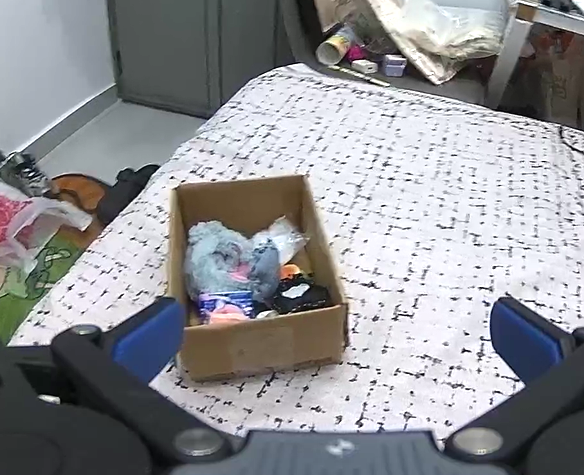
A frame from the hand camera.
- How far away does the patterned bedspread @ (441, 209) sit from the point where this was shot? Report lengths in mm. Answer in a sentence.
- The distance between the lens and the patterned bedspread @ (441, 209) is 643 mm.
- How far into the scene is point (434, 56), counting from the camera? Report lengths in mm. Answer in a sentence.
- The picture puts point (434, 56) at a depth of 1034 mm.
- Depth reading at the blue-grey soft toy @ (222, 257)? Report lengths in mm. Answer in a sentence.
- The camera sees the blue-grey soft toy @ (222, 257) at a depth of 509 mm.
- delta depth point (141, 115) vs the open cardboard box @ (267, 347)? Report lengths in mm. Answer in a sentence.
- Along the optical axis, point (141, 115) is offset behind the open cardboard box @ (267, 347) by 1364 mm.
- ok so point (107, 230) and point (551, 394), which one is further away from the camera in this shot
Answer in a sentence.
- Of point (107, 230) and point (551, 394), the more distant from the viewpoint is point (107, 230).
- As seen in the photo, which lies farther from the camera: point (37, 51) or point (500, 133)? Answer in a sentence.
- Of point (37, 51) and point (500, 133), the camera is farther from point (37, 51).
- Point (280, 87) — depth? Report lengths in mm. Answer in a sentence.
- Looking through the camera, point (280, 87) is about 915 mm away.
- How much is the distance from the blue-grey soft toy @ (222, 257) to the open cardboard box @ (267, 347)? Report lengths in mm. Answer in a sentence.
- Measured in 3D, the distance from the blue-grey soft toy @ (222, 257) to the open cardboard box @ (267, 347) is 124 mm.
